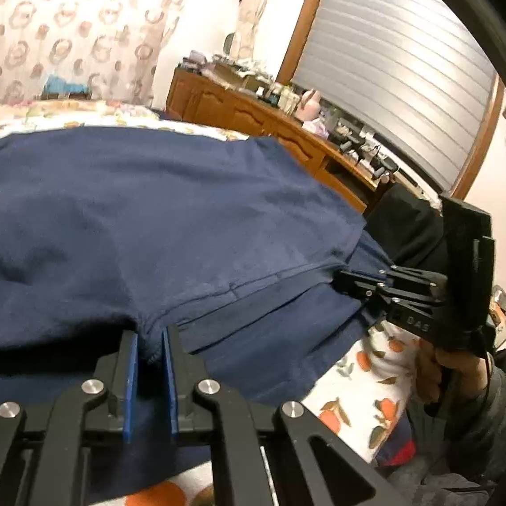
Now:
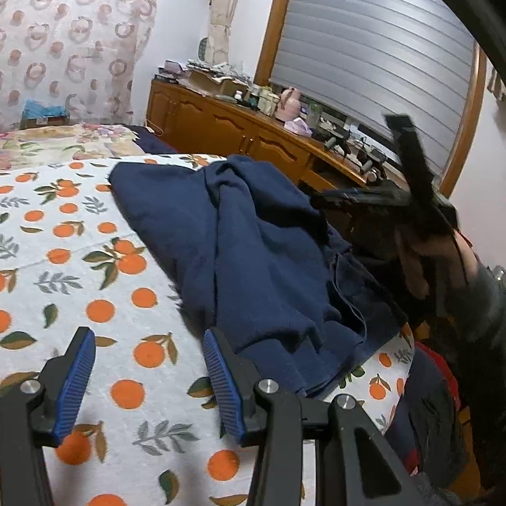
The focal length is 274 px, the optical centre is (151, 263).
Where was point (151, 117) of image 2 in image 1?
[171, 104]
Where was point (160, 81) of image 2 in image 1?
[183, 70]
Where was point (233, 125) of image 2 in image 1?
[252, 119]
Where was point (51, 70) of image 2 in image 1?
[77, 47]
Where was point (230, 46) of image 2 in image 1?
[256, 44]
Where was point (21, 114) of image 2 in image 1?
[42, 88]
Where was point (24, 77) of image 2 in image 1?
[50, 51]
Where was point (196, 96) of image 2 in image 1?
[218, 88]
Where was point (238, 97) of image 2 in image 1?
[259, 94]
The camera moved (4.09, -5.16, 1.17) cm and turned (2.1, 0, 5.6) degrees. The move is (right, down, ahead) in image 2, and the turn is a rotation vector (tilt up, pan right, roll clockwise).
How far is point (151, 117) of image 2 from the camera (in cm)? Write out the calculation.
Match in image 1: (171, 104)
Lens distortion: too large to triangulate
Depth by eye ~ 206.4 cm
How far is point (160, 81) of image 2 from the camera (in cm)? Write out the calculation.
Match in image 1: (183, 70)
Lens distortion: too large to triangulate
Depth by eye ~ 182.4 cm
